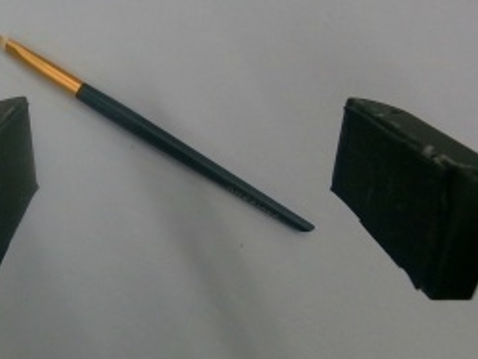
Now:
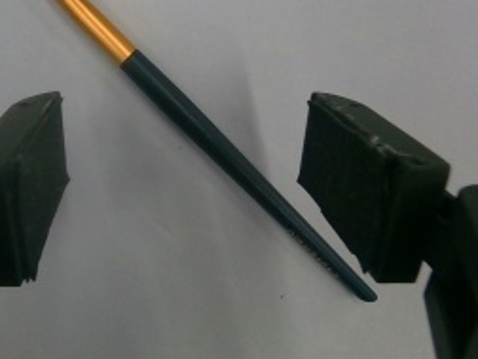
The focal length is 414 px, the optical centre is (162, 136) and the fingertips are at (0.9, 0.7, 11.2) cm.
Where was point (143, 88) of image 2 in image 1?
[96, 108]
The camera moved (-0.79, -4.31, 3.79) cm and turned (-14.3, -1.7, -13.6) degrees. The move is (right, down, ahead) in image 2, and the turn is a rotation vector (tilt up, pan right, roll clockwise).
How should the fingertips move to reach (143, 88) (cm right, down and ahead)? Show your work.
Same point in image 1: (96, 108)
Lens distortion: small
With the camera's turn undone = (96, 108) rotated by (14.3, 1.7, 13.6) degrees = (127, -13)
Parallax in y = -13 - 88 = -101 px
Pixels from centre = -13 - 136 = -149 px
Depth = (focal length * move down - pixels from centre * move ahead) / parallax = (414 * (-4.31) - (-149) * 3.79) / (-101) = (-1784.34 - (-564.71)) / (-101) = -1219.63 / (-101) = 12.1 cm
Right of the camera = (x - centre x) * depth / focal length = (143 - 162) * 12.1 / 414 = -0.6 cm
Down from the camera = (y - centre y) * depth / focal length = (88 - 136) * 12.1 / 414 = -1.4 cm
Offset = (right, down, depth) - fingertips = (-0.6, -1.4, 12.1) - (0.9, 0.7, 11.2) = (-1.5, -2.1, 0.9) cm
Between the fingers? maybe
